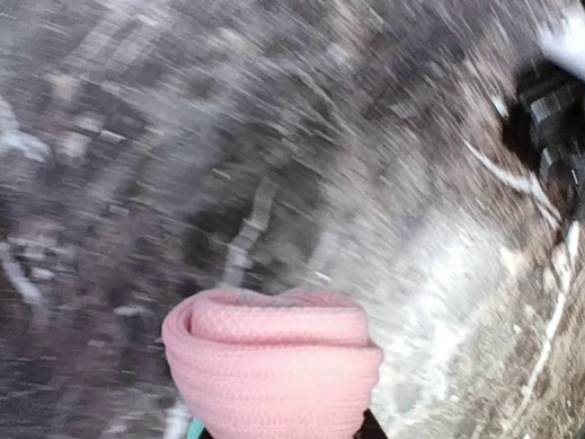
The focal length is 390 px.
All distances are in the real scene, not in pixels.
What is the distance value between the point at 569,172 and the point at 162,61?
172 millimetres

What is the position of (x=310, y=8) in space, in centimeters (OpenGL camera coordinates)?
(0.9, 10.4, -17.3)

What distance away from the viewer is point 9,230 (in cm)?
16.1

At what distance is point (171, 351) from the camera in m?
0.068

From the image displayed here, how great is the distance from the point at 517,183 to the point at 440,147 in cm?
4.8

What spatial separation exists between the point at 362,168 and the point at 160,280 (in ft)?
0.338

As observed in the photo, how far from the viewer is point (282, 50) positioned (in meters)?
0.171

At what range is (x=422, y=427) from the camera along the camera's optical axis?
167 millimetres

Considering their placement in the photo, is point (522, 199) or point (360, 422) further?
point (522, 199)

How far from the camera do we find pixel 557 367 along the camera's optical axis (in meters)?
0.172

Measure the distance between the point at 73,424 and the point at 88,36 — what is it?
202 mm

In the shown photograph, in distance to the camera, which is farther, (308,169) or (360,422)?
(308,169)

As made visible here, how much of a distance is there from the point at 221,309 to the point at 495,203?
15.7 cm

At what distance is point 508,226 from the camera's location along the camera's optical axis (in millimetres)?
173

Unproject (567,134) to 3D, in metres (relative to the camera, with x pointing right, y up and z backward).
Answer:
(0.069, 0.020, -0.079)

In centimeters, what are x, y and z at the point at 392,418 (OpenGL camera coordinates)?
(4.9, -9.6, -16.7)

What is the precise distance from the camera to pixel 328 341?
66mm

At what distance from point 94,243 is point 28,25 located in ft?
0.440

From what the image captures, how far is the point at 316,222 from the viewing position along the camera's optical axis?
169 millimetres

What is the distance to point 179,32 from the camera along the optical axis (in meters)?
0.169

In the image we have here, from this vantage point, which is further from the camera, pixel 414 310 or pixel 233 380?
pixel 414 310
